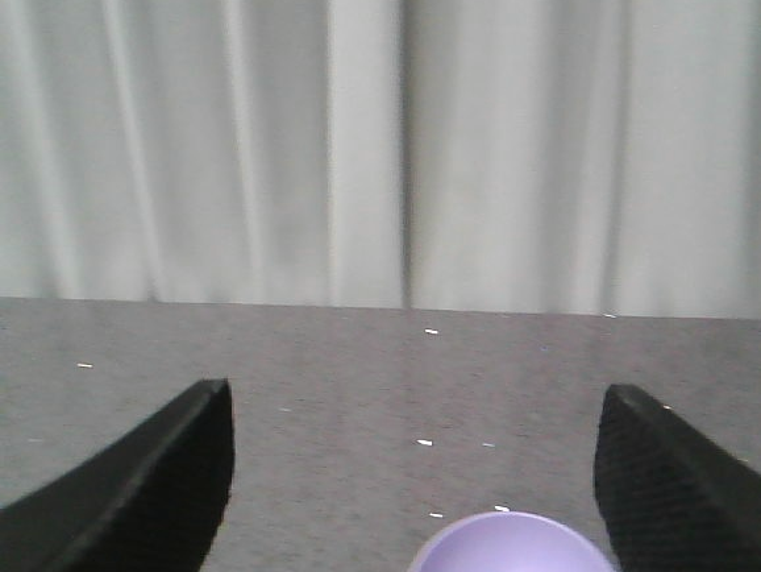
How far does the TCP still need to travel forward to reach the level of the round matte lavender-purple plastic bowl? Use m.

roughly 0.250 m

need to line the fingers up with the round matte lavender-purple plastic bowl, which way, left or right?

right

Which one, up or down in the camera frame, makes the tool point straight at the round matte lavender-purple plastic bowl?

down

